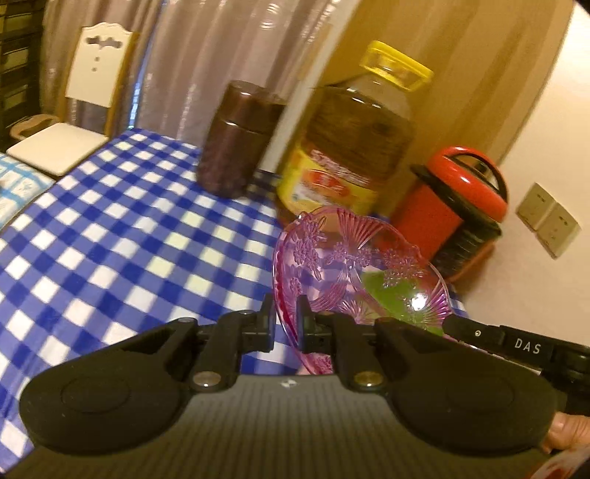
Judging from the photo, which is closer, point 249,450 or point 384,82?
point 249,450

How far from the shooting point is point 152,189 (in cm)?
42.5

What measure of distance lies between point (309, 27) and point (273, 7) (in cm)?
21.3

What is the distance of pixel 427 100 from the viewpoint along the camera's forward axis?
19.35 inches

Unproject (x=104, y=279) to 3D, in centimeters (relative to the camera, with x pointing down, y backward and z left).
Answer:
(5.6, -27.2, 21.8)

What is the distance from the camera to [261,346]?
0.095m

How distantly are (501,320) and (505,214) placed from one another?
229 mm

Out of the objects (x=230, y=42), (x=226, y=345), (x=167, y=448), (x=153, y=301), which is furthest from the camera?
(x=230, y=42)

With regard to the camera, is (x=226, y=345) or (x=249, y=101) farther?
(x=249, y=101)

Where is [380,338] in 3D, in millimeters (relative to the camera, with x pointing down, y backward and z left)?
(37, -87, -32)

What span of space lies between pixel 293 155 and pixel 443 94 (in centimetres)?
37.4

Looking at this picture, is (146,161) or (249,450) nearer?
(249,450)

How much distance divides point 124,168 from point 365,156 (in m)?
0.415

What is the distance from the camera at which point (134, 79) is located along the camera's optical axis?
1.170 metres

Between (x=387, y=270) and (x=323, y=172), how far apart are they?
213 mm

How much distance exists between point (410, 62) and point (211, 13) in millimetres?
1248

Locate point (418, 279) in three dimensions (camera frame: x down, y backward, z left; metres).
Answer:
(0.045, -0.237, -0.123)

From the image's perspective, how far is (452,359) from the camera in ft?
0.199

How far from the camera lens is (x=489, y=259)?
530mm

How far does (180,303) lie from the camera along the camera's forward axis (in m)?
0.303

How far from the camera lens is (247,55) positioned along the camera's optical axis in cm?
116.9

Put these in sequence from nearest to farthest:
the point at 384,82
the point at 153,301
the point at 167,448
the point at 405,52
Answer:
the point at 167,448 < the point at 153,301 < the point at 384,82 < the point at 405,52

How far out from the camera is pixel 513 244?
0.471 metres
